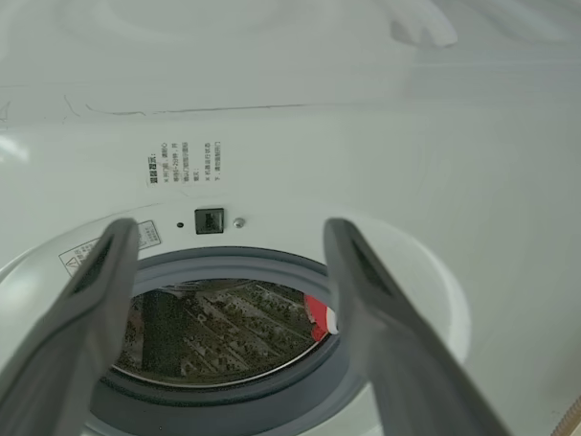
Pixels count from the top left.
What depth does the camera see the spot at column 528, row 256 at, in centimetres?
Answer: 42 centimetres
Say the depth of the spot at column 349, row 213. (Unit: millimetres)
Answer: 350 millimetres
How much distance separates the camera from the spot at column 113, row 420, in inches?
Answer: 20 inches
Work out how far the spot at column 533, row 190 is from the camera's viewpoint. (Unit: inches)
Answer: 15 inches
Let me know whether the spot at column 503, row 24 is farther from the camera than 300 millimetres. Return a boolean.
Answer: True
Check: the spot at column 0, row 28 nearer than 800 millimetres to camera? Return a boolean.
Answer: True
